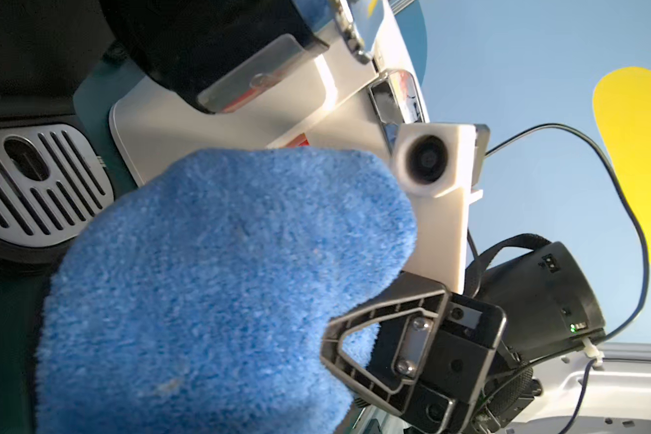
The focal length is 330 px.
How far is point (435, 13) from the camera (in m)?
0.682
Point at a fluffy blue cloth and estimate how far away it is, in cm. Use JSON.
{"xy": [200, 287], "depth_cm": 8.7}
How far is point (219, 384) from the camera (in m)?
0.085
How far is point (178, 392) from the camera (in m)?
0.082
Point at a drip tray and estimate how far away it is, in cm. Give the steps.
Location: (25, 180)
Edge pixels: (11, 128), (21, 245)
Apparent size = √((21 − 11)² + (245 − 128)²) = 117 px
Actual size ≈ 7.0 cm
Distance from the camera = focal length × actual size / apparent size = 330 × 7.0 / 117 = 19.7 cm
